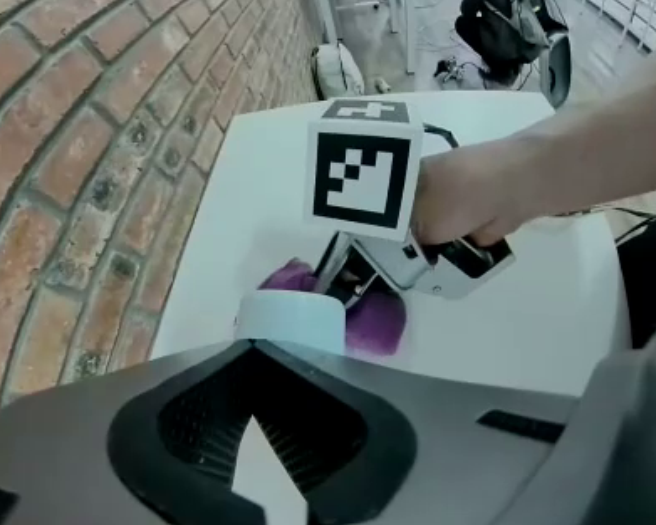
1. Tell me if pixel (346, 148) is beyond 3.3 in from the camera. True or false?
true
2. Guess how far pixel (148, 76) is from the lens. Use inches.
roughly 9 in
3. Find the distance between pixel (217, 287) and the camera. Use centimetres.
roughly 33 cm
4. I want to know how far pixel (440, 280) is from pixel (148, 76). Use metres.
roughly 0.41 m
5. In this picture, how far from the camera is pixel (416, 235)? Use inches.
roughly 6 in
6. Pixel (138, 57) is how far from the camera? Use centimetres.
roughly 20 cm
